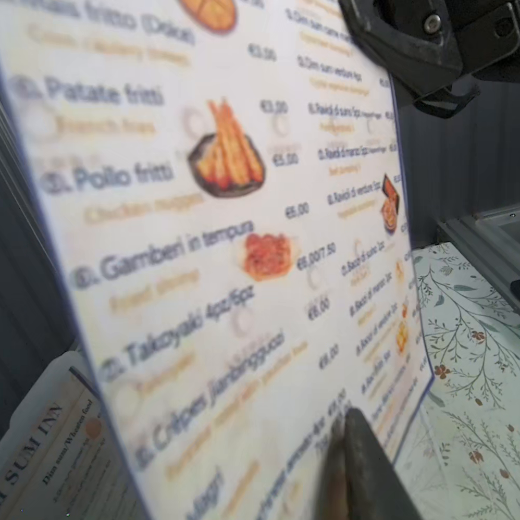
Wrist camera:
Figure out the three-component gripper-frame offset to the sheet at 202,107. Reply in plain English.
1.8cm to the left, 7.7cm up and 1.0cm forward, relative to the hand.
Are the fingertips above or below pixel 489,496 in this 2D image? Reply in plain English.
In the 2D image, the fingertips are above pixel 489,496.
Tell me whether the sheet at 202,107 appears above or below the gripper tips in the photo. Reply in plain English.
The sheet at 202,107 appears above the gripper tips in the photo.
